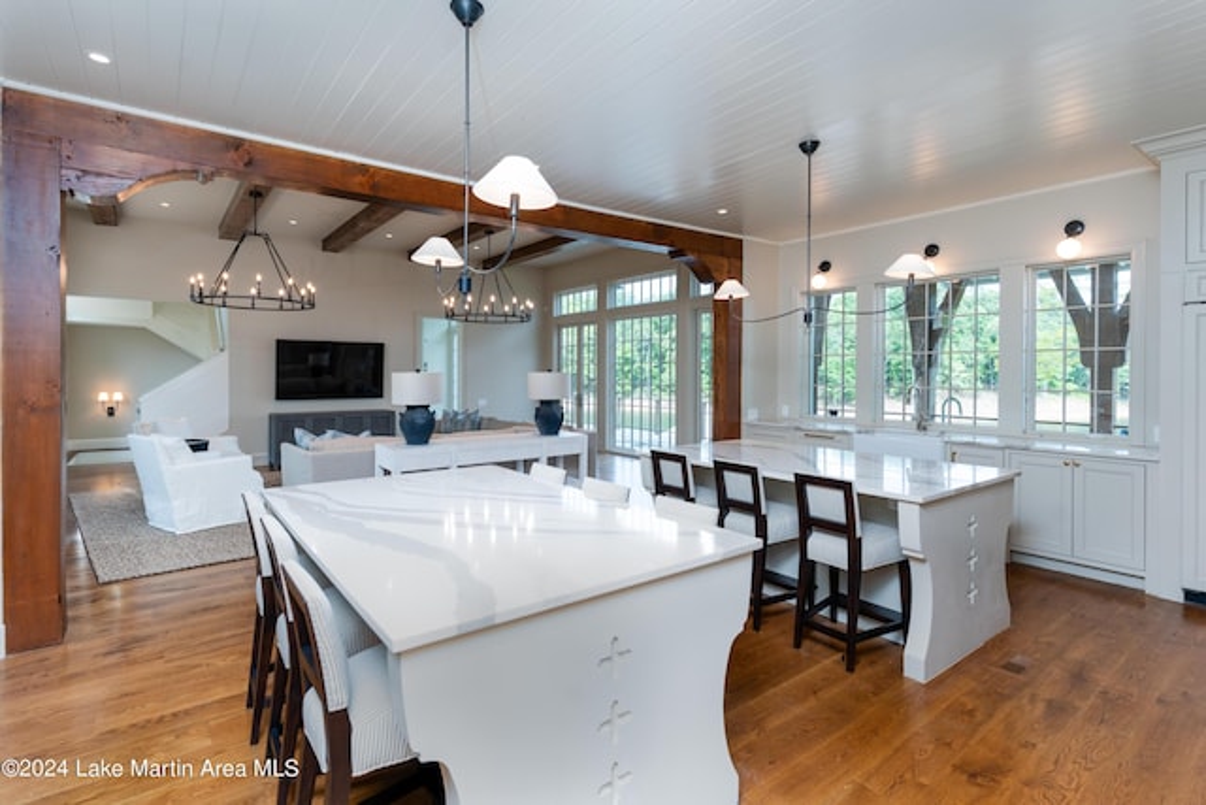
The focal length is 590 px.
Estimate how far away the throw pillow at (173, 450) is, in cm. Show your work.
Edges: (152, 438), (193, 457)
Actual size ≈ 39.0 cm
Size in pixels = sqrt((193 - 152)^2 + (457 - 438)^2) = 45 px
Depth = focal length * actual size / size in pixels = 590 * 39.0 / 45 = 511.3 cm
